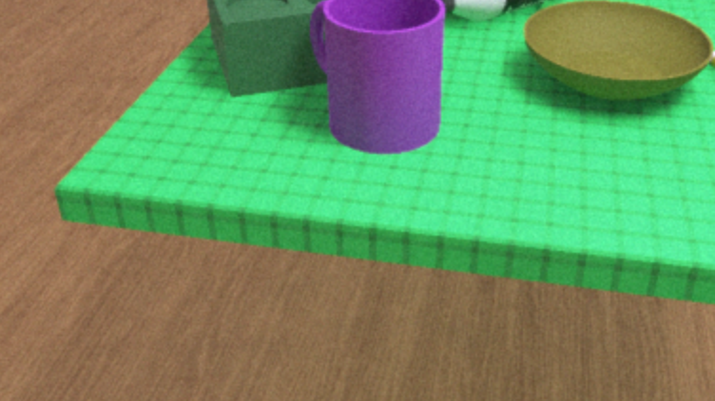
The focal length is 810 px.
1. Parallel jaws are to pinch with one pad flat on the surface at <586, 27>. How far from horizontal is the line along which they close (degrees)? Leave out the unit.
46
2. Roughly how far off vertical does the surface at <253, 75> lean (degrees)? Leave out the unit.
0
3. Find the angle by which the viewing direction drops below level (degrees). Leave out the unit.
37
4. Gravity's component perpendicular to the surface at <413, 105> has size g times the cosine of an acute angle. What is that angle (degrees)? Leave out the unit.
90
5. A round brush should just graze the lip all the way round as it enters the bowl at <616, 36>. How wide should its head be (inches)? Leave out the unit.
5
